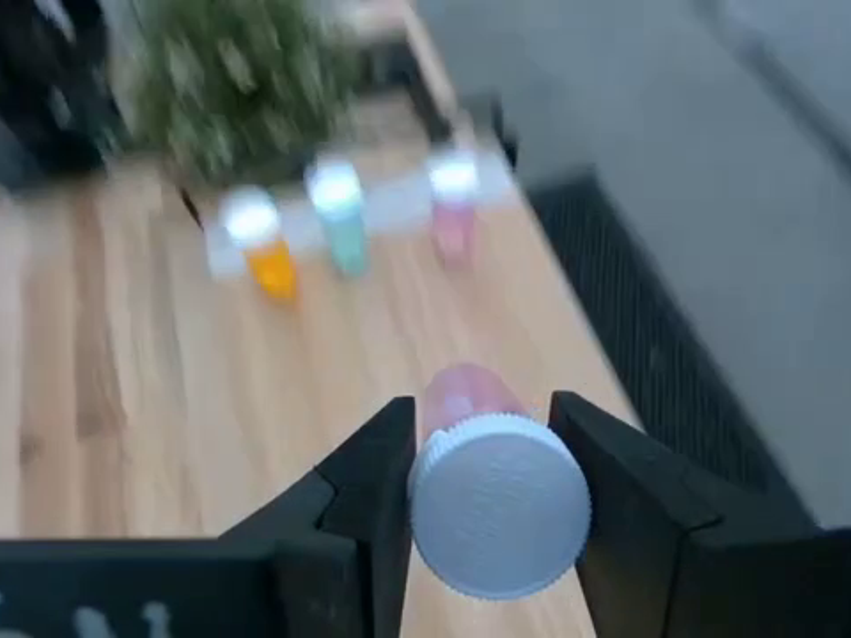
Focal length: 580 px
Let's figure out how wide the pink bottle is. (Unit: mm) 29 mm
